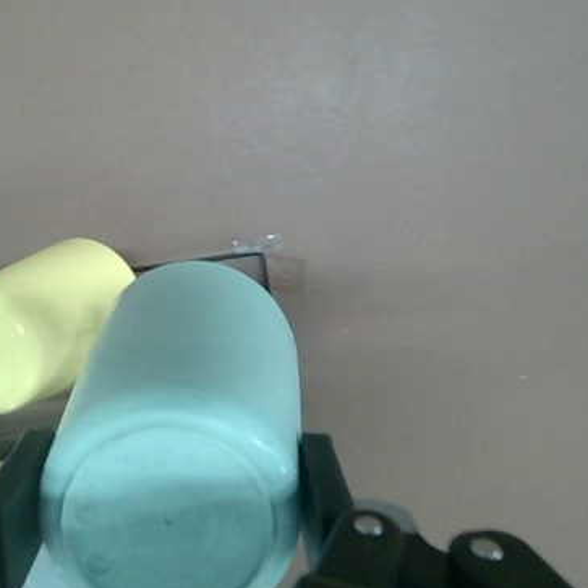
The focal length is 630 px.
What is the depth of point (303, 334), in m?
0.420
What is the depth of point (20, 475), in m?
0.132
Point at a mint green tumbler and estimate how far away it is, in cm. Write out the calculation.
Pixel: (170, 477)
Endpoints: (58, 438), (297, 445)
Apparent span = √((297 - 58)² + (445 - 438)²) = 239 px
Real span ≈ 5.1 cm
Distance = focal length × real span / apparent span = 630 × 5.1 / 239 = 13.4 cm
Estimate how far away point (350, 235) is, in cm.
41.3
